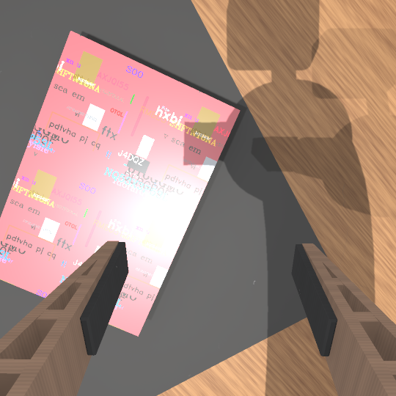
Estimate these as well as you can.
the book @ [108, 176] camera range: 26.5 cm
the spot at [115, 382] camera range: 31.5 cm
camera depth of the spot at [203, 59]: 27.1 cm
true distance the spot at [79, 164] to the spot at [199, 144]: 9.9 cm
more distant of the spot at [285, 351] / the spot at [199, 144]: the spot at [285, 351]
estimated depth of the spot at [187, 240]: 29.2 cm
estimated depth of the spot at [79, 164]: 26.5 cm
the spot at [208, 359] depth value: 30.7 cm
